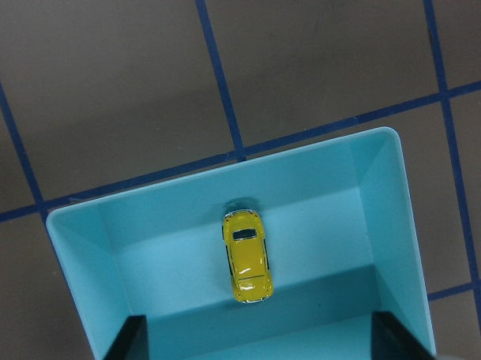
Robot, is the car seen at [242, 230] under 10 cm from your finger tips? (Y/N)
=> N
